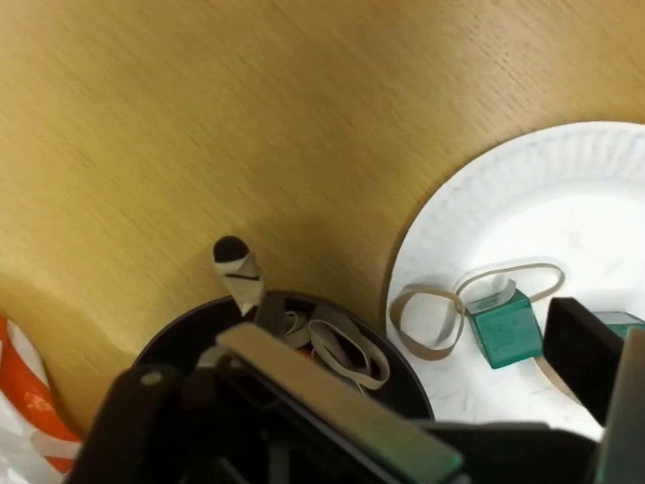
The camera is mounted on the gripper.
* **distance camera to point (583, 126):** 266mm
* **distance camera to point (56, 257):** 322mm
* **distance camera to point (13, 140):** 313mm
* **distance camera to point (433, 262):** 293mm
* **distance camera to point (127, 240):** 316mm
